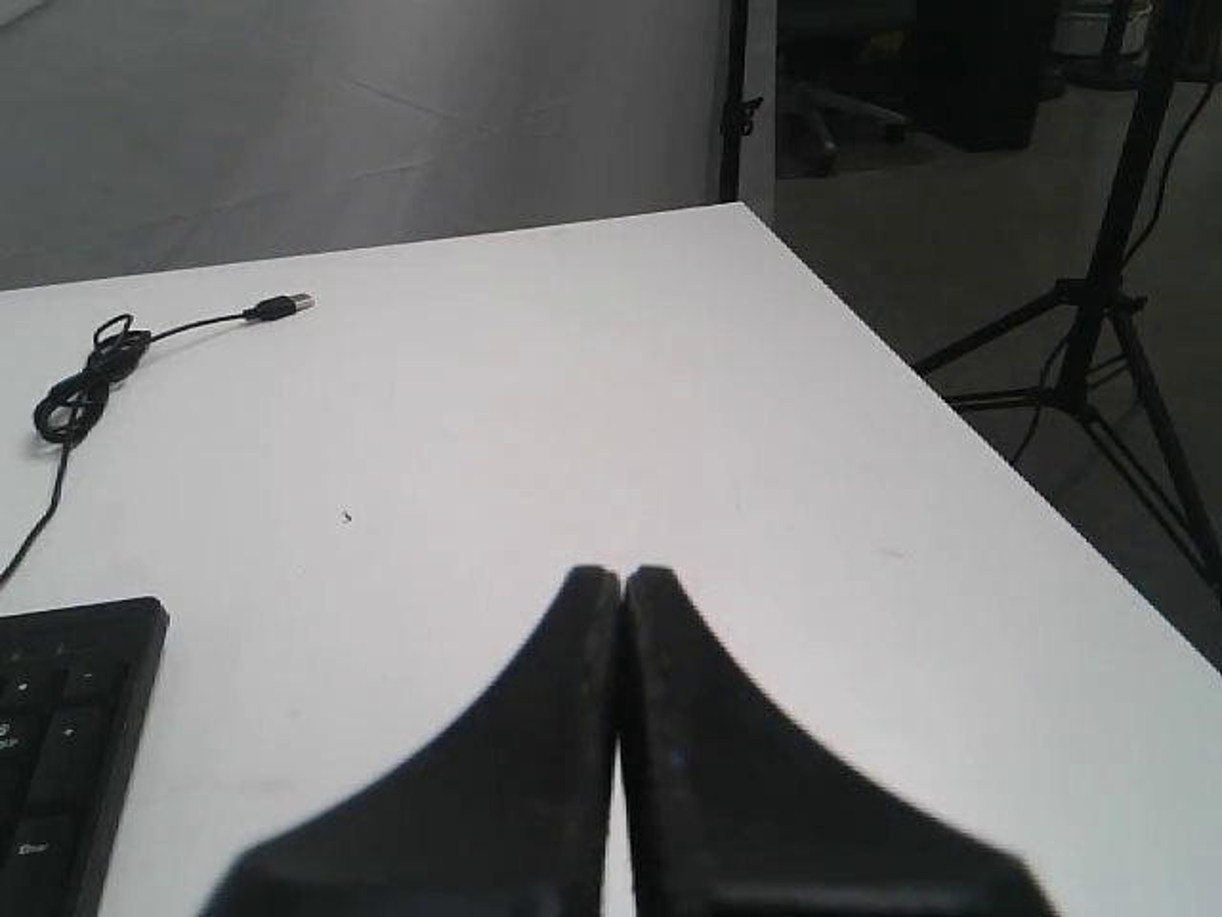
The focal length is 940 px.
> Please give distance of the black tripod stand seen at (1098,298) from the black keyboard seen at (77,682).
125.3 cm.
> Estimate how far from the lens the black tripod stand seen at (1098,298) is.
123.5 cm.
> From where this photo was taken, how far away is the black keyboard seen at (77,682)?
31.0 cm.
